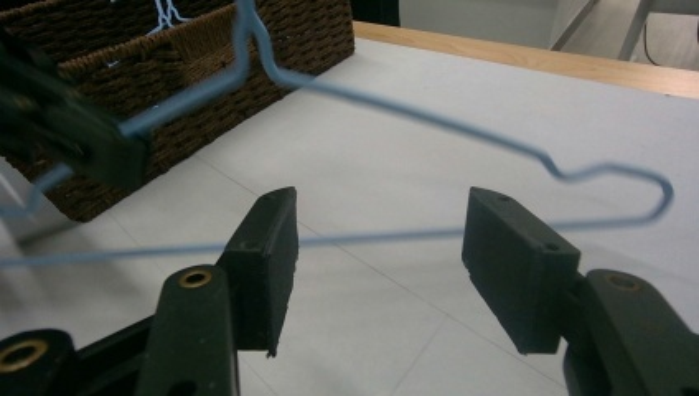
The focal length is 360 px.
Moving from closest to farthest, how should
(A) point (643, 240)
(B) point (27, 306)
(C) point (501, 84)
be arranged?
1. (A) point (643, 240)
2. (B) point (27, 306)
3. (C) point (501, 84)

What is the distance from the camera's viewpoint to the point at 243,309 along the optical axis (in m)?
0.072

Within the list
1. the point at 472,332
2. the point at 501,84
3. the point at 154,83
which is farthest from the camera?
the point at 501,84

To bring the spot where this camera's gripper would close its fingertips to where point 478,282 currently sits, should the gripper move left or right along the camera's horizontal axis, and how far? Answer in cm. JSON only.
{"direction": "right", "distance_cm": 2.6}

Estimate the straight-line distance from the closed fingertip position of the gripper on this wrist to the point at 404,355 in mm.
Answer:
115

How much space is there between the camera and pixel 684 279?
20.1 cm

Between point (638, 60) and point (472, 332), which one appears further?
point (638, 60)

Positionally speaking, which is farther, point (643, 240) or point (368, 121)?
point (368, 121)

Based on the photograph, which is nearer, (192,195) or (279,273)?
(279,273)

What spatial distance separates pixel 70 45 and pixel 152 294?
393 millimetres

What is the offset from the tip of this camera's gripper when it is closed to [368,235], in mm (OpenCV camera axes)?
(5, 20, 143)

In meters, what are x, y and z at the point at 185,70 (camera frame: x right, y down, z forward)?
(-0.146, -0.114, 0.319)

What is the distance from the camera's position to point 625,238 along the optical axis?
224mm

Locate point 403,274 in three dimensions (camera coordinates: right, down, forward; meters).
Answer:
(0.035, 0.049, 0.229)

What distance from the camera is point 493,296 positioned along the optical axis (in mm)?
89

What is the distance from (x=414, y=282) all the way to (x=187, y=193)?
215 millimetres

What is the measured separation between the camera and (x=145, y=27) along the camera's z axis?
0.503 meters

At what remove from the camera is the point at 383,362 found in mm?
193

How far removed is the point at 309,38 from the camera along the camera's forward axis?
16.19 inches

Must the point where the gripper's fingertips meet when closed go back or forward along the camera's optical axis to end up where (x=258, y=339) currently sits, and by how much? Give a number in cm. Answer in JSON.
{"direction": "back", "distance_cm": 3.9}

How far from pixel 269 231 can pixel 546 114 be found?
32.8 centimetres

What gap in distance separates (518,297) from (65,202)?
343 millimetres

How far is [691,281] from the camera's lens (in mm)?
200

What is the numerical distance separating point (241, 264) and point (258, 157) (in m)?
0.283

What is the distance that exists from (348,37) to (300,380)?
401 millimetres

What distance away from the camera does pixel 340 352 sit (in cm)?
20.0

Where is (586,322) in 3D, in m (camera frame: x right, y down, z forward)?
(0.044, 0.023, 0.066)
